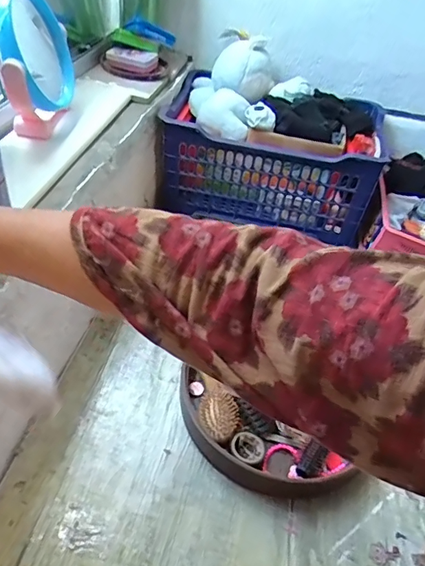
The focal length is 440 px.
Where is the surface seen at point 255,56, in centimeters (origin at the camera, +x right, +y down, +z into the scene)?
(8.2, -43.4, 85.0)

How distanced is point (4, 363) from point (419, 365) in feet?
0.803

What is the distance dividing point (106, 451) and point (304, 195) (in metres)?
0.606

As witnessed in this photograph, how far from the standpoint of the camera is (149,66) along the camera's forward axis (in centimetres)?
82.9

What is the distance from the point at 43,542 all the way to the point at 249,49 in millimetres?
871

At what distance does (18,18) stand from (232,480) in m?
0.962

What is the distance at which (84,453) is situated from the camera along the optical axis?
60.0 centimetres

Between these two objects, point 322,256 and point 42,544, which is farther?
point 42,544

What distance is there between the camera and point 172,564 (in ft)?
1.684

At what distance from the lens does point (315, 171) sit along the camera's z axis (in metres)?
0.854

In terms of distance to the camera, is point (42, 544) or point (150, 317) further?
point (42, 544)

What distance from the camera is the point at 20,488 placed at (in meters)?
0.559

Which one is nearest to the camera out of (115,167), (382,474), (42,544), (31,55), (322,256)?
(322,256)

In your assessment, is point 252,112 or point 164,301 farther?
point 252,112

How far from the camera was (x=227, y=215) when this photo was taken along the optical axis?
0.967 metres

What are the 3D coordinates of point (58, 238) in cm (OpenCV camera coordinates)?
(-10.1, -2.9, 29.0)

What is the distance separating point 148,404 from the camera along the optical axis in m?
0.657

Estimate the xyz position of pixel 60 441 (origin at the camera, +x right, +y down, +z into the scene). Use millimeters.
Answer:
(-208, 217, 609)

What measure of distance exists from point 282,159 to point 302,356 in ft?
2.182

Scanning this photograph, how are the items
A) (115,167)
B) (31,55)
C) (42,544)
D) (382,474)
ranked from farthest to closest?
(31,55) > (115,167) > (42,544) > (382,474)

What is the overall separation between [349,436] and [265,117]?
68.6cm

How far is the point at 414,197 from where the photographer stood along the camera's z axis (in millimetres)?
915

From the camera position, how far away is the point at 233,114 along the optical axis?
0.892 meters
